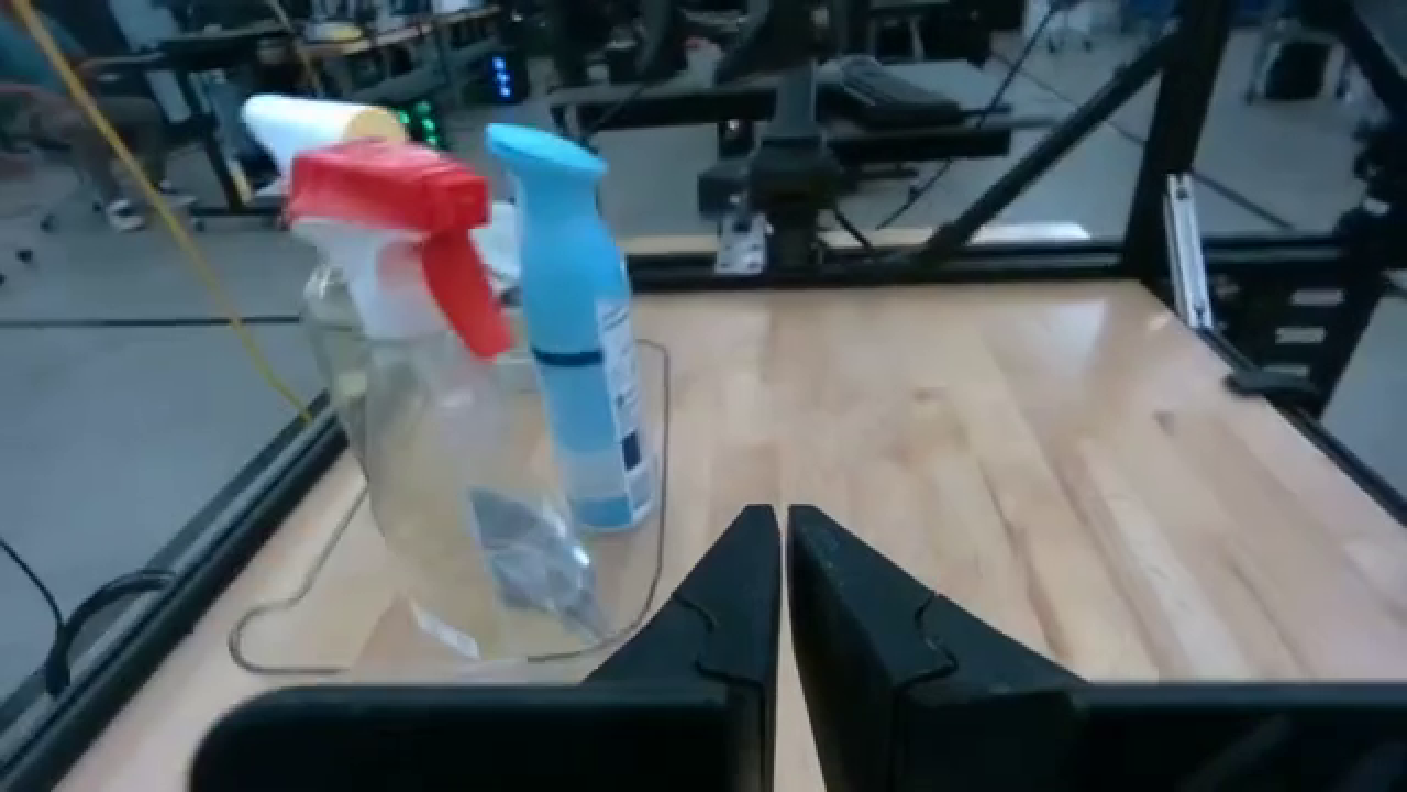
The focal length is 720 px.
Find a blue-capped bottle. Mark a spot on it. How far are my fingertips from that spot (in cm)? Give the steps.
Where the fingertips would meet: pixel (775, 529), depth ≈ 11.0 cm
Blue-capped bottle: pixel (574, 284), depth ≈ 36.7 cm
Forward = object depth − fingertip depth = 36.7 − 11.0 = 25.7 cm
Right of the fingertips ≈ -7.9 cm
Down from the fingertips ≈ -8.0 cm
Distance = √(forward² + right² + down²) = √(25.7² + (-7.9)² + (-8.0)²) = 28.1 cm
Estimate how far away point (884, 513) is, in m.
0.461
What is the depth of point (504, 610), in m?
0.277
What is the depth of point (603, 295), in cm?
37.4
